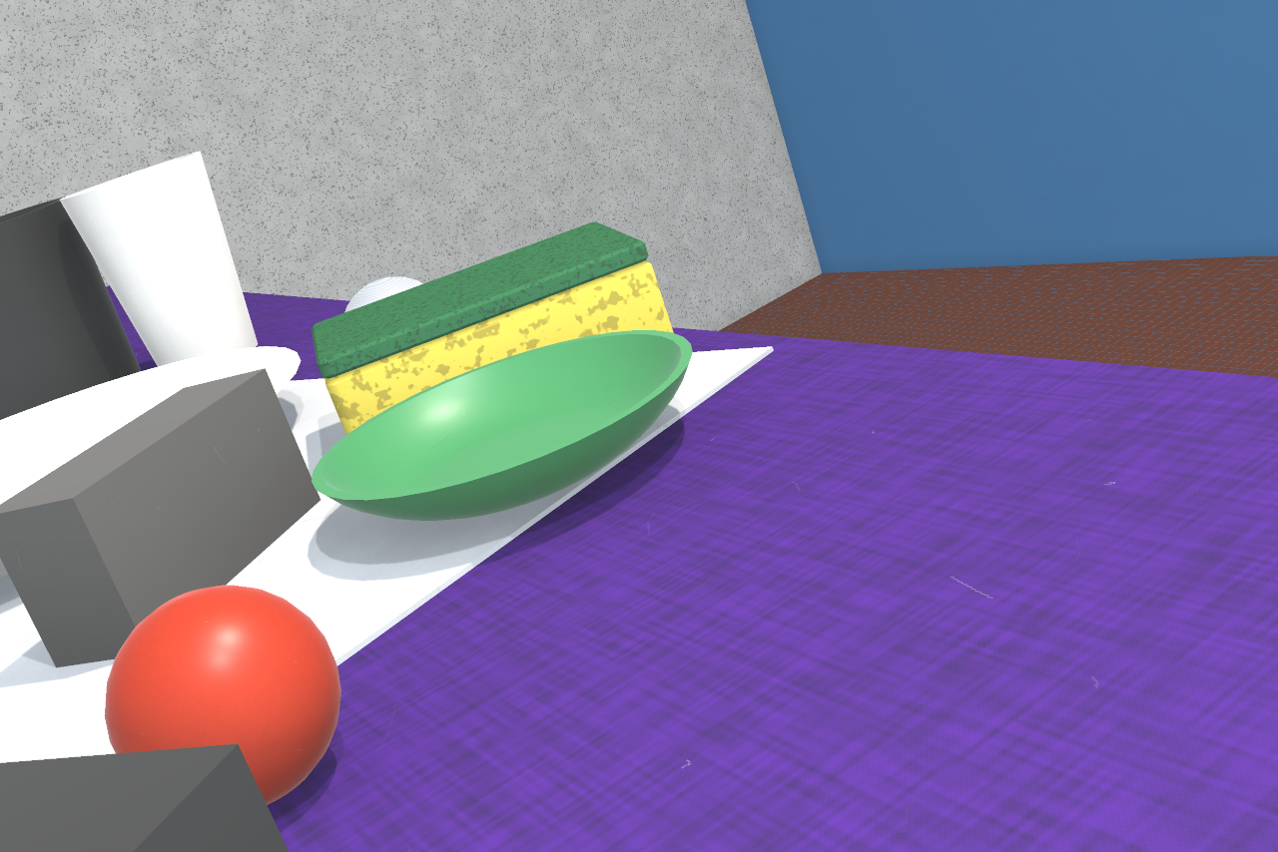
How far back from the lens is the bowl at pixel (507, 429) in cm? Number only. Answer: 39.4
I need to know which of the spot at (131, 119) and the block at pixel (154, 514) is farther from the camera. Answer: spot at (131, 119)
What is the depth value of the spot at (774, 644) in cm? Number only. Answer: 24.1
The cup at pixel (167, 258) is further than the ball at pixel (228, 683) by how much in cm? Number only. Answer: 42.0
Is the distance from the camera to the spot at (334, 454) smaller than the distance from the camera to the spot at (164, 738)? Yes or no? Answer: No.
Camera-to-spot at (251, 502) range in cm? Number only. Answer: 37.4
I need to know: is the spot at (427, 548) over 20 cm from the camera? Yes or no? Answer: Yes.
